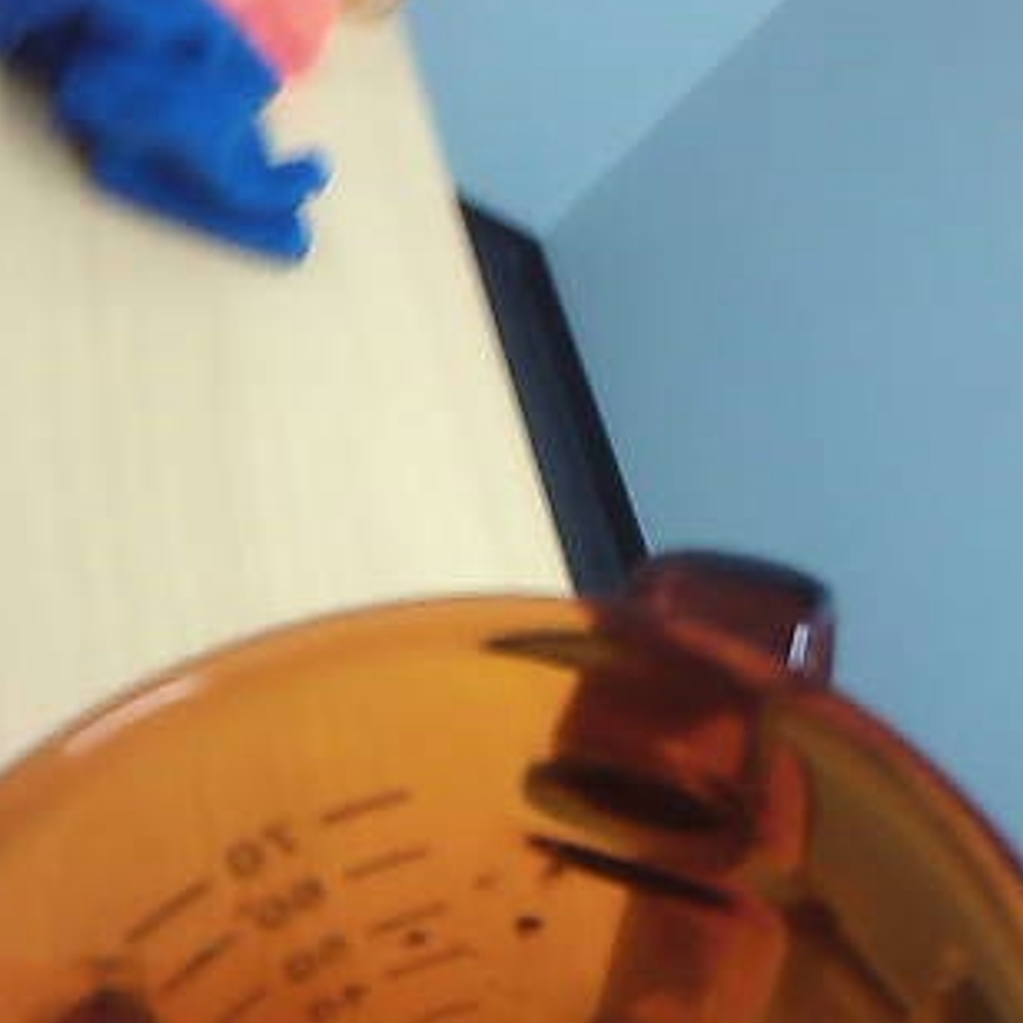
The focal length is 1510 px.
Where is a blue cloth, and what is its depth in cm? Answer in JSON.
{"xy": [151, 71], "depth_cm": 59.8}
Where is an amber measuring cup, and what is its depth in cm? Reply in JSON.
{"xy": [469, 918], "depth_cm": 9.0}
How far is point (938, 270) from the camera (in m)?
2.04
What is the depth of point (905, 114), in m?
2.18
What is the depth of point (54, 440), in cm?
51.5
